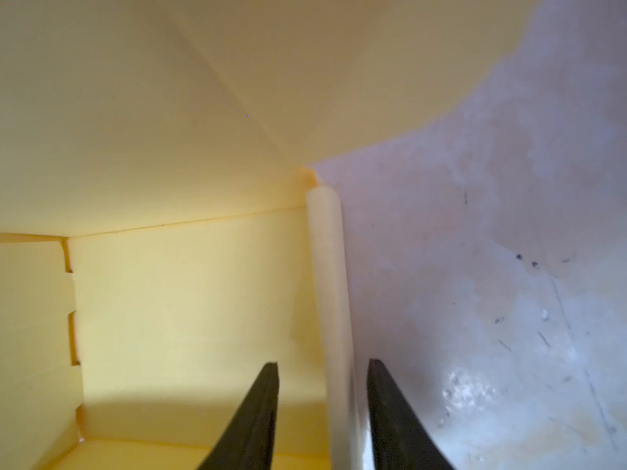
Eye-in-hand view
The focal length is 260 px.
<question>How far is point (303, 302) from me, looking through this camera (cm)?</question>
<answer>Roughly 11.4 centimeters.</answer>
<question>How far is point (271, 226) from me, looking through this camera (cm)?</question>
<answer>Roughly 11.7 centimeters.</answer>
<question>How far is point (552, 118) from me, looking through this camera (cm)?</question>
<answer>Roughly 9.1 centimeters.</answer>
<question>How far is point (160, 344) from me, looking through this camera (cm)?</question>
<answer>Roughly 13.3 centimeters.</answer>
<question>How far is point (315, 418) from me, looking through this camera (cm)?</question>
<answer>Roughly 11.3 centimeters.</answer>
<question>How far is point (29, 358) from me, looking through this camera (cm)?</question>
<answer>Roughly 12.4 centimeters.</answer>
